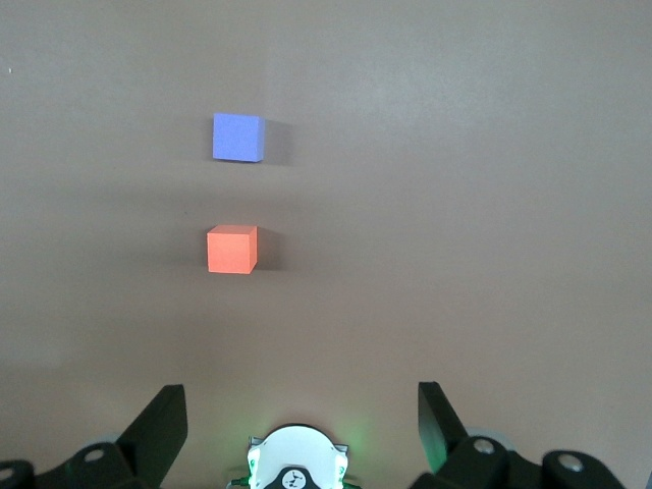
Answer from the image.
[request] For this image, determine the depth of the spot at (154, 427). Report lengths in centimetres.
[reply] 12.1 centimetres
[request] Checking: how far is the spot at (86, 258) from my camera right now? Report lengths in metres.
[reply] 0.647 metres
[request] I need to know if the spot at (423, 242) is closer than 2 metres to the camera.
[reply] yes
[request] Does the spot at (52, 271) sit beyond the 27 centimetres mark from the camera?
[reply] yes
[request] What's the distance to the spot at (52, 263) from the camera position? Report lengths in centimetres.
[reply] 65.0 centimetres
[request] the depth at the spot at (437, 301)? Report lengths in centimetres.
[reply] 66.0 centimetres
